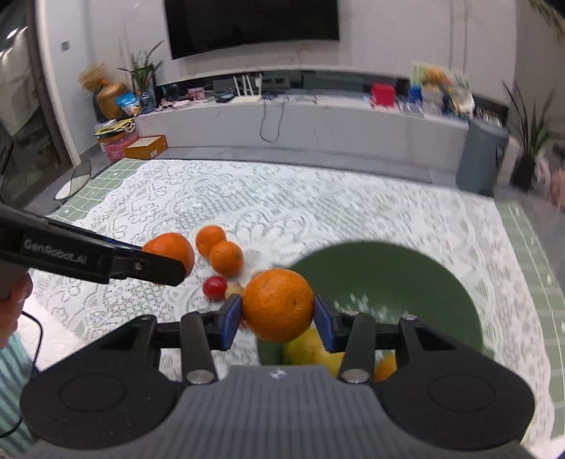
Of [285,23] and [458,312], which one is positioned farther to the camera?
[285,23]

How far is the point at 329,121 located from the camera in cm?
141.1

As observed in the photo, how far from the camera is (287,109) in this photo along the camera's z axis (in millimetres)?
1438

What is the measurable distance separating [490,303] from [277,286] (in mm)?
318

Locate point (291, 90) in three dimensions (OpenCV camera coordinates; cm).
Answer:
(8.6, -100.0, 160.0)

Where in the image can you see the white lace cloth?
(318, 198)

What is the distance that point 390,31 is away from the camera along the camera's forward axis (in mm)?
1105

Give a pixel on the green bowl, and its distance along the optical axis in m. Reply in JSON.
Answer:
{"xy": [388, 272], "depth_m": 0.265}

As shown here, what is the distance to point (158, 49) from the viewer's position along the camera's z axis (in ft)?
5.015

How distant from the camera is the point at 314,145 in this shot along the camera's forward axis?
1.539m

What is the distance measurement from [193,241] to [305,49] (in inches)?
61.04

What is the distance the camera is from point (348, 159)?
1.472 metres

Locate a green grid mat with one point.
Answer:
(530, 254)

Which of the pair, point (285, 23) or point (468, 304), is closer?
point (468, 304)

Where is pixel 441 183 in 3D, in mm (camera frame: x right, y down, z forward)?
(900, -301, 1240)

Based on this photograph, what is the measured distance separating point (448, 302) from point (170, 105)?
6.987 feet

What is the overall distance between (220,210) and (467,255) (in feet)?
1.380

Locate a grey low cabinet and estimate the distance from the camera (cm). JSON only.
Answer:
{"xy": [318, 124], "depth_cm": 144.0}

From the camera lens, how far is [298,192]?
48.3cm

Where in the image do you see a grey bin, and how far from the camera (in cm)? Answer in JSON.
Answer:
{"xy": [482, 155], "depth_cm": 100.1}

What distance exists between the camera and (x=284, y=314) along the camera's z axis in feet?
0.424

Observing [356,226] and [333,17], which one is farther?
[333,17]
